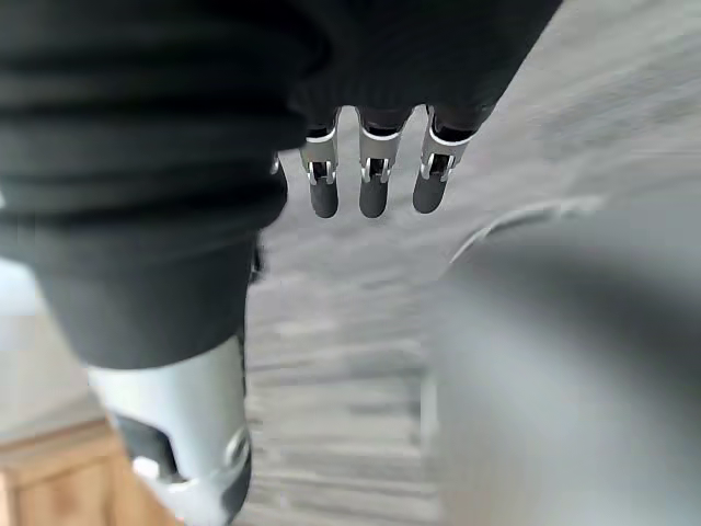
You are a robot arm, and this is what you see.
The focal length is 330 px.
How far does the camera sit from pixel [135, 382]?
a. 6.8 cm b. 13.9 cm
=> a
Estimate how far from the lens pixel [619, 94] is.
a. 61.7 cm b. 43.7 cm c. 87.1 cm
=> b
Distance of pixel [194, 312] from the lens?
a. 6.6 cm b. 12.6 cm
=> a
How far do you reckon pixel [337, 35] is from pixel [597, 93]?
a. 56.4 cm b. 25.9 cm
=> a
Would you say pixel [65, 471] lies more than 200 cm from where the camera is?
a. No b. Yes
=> a
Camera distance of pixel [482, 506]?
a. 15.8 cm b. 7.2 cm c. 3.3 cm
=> a
